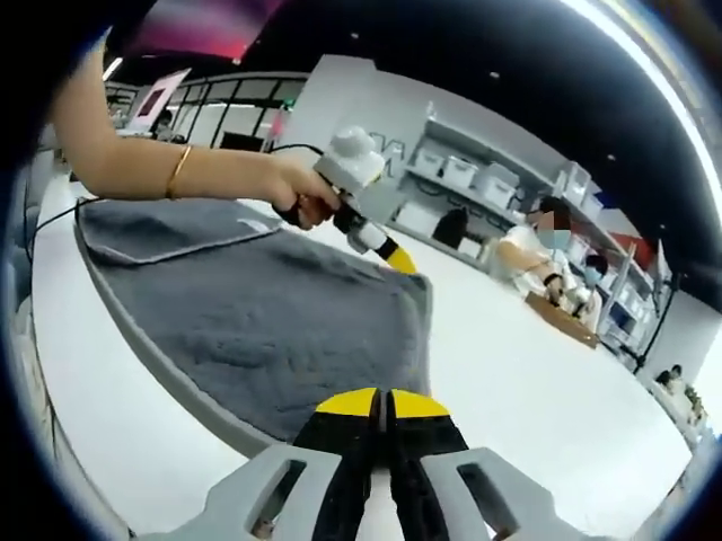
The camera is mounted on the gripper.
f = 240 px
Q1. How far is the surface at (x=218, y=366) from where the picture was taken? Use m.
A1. 0.11 m

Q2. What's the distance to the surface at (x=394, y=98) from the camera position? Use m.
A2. 2.10 m

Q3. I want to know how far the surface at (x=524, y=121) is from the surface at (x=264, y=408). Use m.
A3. 3.31 m

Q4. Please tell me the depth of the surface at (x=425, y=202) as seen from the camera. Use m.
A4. 2.10 m

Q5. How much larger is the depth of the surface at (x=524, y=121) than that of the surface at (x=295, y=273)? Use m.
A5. 1.72 m

